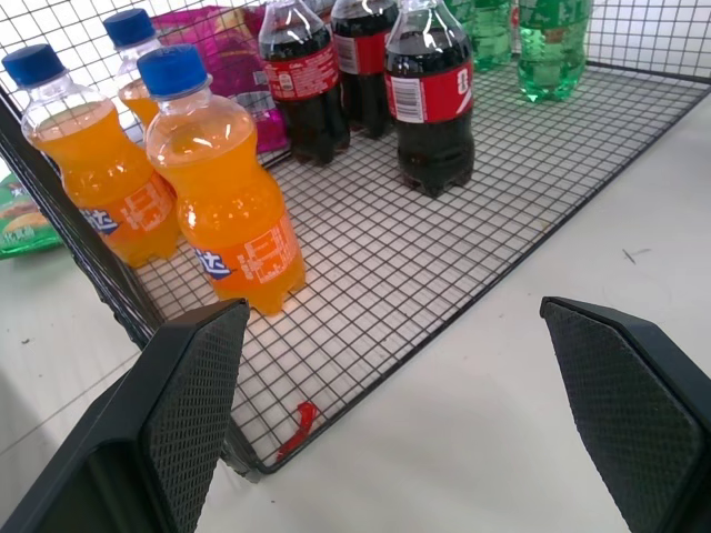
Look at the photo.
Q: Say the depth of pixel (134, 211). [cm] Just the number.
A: 31.7
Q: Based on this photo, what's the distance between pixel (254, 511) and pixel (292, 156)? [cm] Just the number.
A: 32.2
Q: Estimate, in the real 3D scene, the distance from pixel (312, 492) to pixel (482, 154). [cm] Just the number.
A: 29.7
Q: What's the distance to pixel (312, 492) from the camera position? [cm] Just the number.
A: 20.1
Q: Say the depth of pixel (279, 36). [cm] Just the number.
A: 33.0
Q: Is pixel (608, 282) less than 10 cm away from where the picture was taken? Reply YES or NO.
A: NO
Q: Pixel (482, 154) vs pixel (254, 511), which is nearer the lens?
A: pixel (254, 511)
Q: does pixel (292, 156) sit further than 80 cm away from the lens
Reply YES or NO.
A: NO
